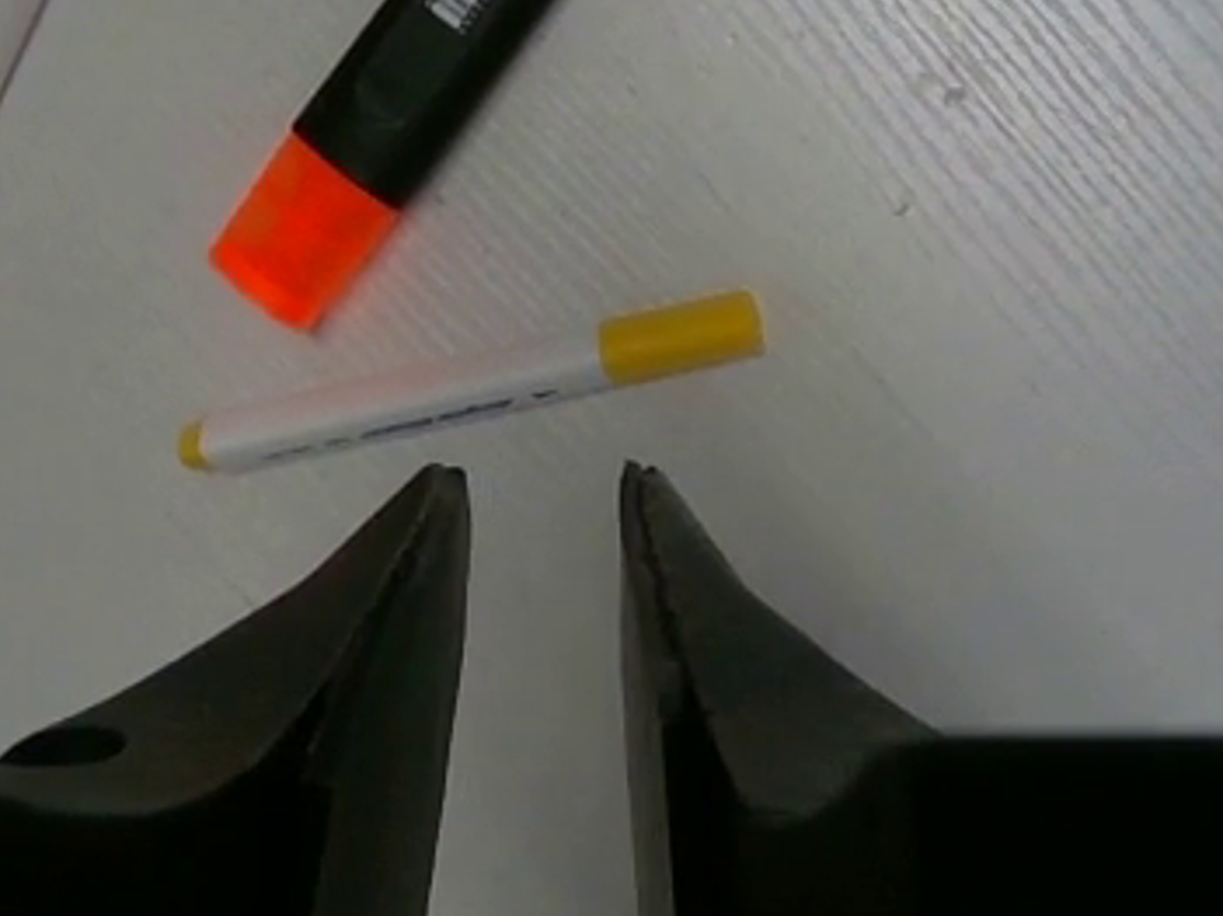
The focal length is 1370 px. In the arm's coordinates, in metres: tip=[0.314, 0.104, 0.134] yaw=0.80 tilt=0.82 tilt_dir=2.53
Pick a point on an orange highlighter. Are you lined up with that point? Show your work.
Orange highlighter: pixel (465, 12)
Where the gripper would land if it went straight down: (680, 383)
Offset right in the image ≈ -0.040 m
Offset up in the image ≈ 0.071 m
Image right, in the arm's axes = (cos(yaw), sin(yaw)) = (cos(0.80), sin(0.80)) = (0.697, 0.717)
Image up, in the arm's axes = (-sin(yaw), cos(yaw)) = (-0.717, 0.697)
Move = offset right × image right + offset up × image up = -0.040 × (0.697, 0.717) + 0.071 × (-0.717, 0.697) = (-0.079, 0.021) m
Target = tip + move = (0.314, 0.104) + (-0.079, 0.021) = (0.235, 0.125) m
Length of the move = √((-0.079)² + 0.021²) = 0.082 m
Lined up (within 0.02 m)? 0.082 ≥ 0.02, so no
